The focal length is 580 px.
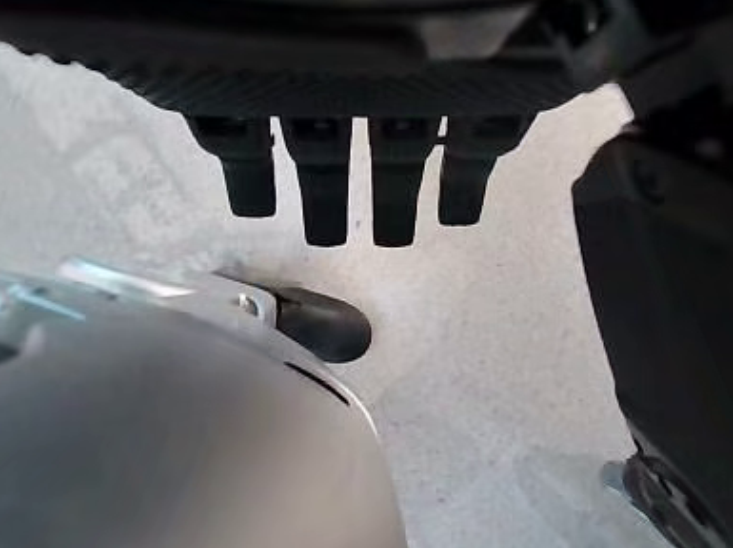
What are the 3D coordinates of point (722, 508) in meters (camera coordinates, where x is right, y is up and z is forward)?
(0.050, -0.033, 0.080)

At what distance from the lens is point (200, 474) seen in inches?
4.87

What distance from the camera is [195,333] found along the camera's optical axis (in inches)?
7.41

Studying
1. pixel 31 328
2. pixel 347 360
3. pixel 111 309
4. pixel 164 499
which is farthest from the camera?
pixel 347 360

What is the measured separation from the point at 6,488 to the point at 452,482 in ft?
1.82

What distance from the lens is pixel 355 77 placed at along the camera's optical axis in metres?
0.07

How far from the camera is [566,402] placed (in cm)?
60.5

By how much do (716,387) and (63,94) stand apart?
0.64 m

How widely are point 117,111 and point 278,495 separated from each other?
541mm

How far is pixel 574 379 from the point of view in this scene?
0.61 metres

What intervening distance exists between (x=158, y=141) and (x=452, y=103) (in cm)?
55.3

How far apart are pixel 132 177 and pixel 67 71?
4.71 inches

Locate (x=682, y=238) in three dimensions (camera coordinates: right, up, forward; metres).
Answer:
(0.035, 0.004, 0.065)

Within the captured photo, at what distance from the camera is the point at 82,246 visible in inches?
22.36

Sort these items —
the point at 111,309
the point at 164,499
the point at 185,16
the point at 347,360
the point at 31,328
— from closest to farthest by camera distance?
the point at 185,16 → the point at 164,499 → the point at 31,328 → the point at 111,309 → the point at 347,360

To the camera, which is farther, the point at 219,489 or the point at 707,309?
the point at 219,489

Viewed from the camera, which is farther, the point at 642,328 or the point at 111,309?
the point at 111,309

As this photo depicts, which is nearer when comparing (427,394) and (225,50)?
(225,50)

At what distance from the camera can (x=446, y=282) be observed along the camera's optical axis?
0.60m

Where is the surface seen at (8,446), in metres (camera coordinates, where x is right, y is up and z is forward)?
(-0.066, -0.032, 0.104)

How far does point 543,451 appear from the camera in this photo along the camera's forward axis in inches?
23.78

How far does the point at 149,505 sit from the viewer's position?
4.35 inches
